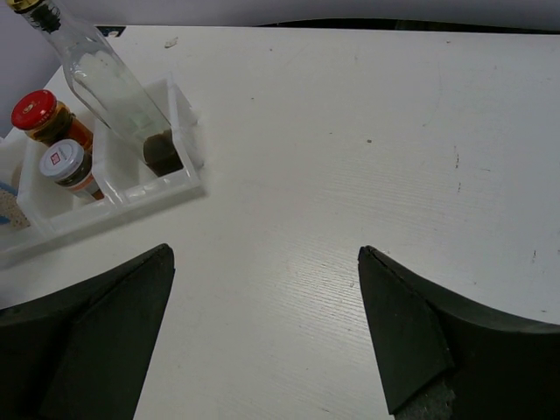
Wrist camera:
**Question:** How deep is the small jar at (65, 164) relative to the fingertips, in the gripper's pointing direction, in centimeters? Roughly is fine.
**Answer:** 25

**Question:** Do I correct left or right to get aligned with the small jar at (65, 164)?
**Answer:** left

